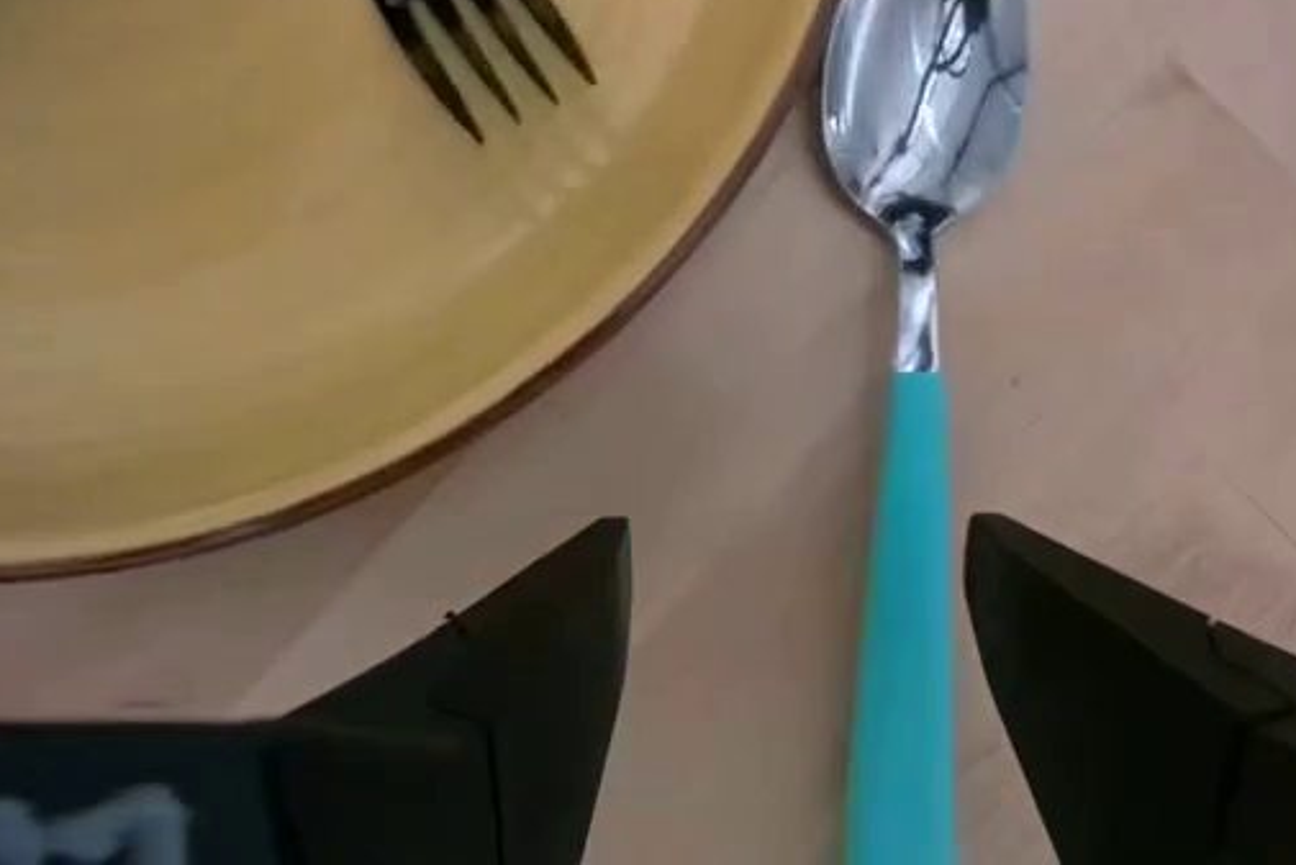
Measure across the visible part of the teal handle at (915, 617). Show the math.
True size ~ 1.6 cm
Endpoints: (863, 617), (950, 617)
Size in pixels = 950 - 863 = 87 px
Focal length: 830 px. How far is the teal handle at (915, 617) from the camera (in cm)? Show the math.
Depth = focal length * true size / size in pixels = 830 * 1.6 / 87 = 15.3 cm
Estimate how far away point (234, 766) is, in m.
0.04
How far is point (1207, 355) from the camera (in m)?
0.17
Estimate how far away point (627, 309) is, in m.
0.13
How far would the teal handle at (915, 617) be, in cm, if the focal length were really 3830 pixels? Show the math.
Depth = focal length * true size / size in pixels = 3830 * 1.6 / 87 = 70.4 cm
